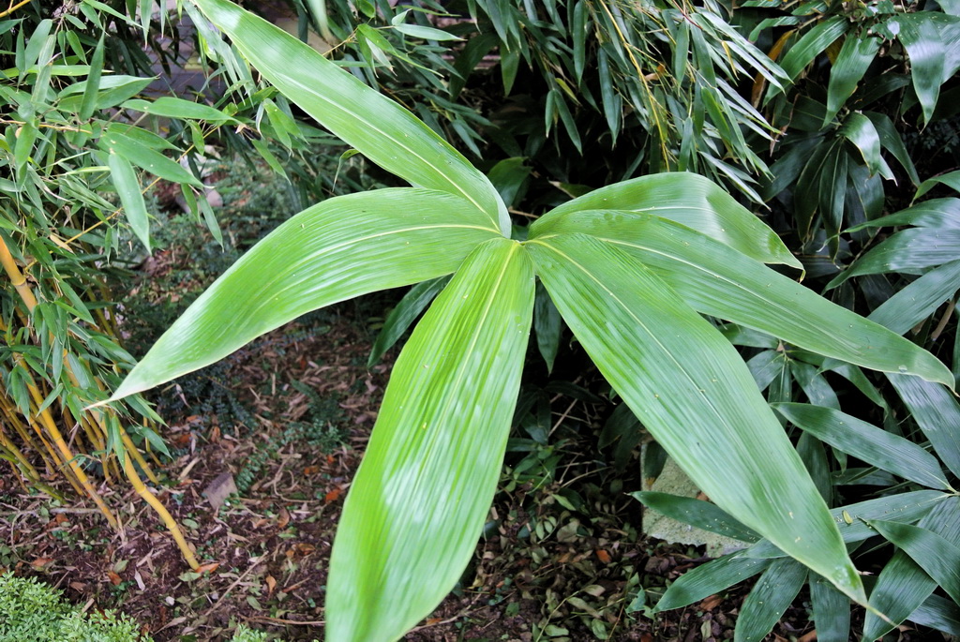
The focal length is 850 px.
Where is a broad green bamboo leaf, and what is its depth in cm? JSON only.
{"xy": [432, 452], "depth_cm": 64.1}
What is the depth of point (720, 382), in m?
0.689
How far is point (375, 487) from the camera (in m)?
0.628
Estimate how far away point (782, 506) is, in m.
0.644
